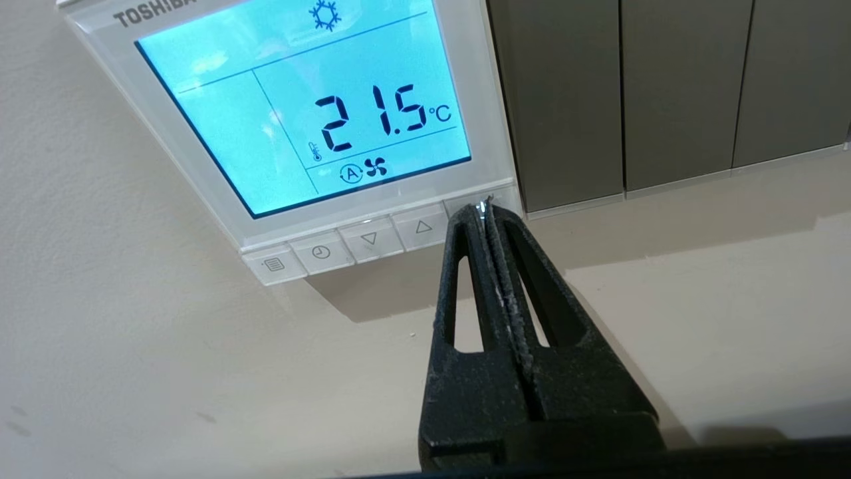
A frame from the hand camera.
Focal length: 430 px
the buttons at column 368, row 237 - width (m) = 0.015
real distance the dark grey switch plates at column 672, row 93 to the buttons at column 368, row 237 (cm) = 8.5
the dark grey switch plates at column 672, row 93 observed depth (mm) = 101
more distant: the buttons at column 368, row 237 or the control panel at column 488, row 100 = buttons
